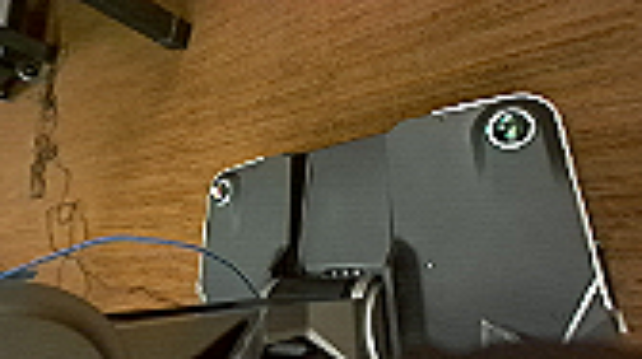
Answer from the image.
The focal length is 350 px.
(1) Is it more than 20 in from the camera to pixel [326, 318]?
a: Yes
b: No
Solution: b
(2) From the camera, how far is pixel [299, 124]?
a: 45.8 in
b: 31.8 in
Solution: b
(3) How much more depth does pixel [55, 181] have than pixel [269, 74]?
a: 20.3 in
b: 215.3 in
c: 98.0 in
d: 44.6 in
Solution: a
